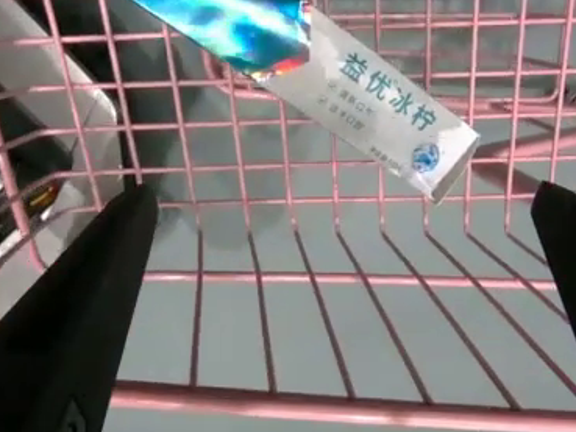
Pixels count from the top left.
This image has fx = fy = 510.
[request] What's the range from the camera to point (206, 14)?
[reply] 20.5 centimeters.
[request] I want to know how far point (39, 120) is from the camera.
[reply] 64.9 centimeters.
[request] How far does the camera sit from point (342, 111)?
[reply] 22.0 centimeters.
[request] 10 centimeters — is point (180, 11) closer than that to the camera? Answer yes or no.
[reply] No.
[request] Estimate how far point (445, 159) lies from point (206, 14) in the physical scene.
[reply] 11.9 centimeters.
